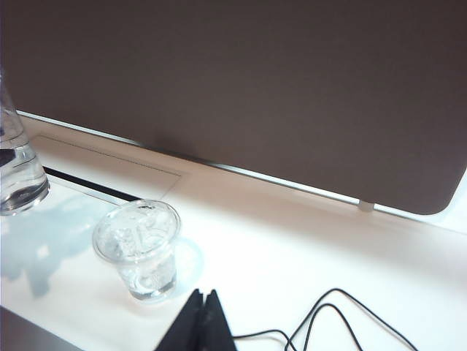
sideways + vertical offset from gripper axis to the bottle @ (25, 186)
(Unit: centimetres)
23 to the left and 12 down

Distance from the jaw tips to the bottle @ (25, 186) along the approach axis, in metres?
0.24

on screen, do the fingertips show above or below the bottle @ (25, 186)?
below

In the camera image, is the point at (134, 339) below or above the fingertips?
below

